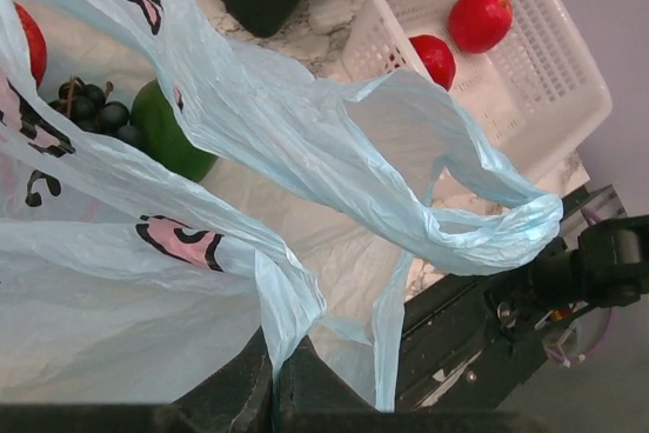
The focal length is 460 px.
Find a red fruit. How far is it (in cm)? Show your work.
Position in the image: (434, 52)
Opposite edges: (424, 36), (452, 82)
Size in pixels = sqrt((452 - 424)^2 + (82 - 36)^2) = 54 px
Actual size ≈ 5.8 cm
Distance from the camera = focal length * actual size / size in pixels = 460 * 5.8 / 54 = 49.4 cm
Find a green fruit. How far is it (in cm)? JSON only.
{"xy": [167, 146], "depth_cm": 33.5}
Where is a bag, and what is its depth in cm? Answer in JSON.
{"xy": [84, 297], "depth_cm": 30.8}
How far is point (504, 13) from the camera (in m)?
0.579
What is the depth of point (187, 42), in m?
0.167
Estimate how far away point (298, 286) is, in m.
0.125
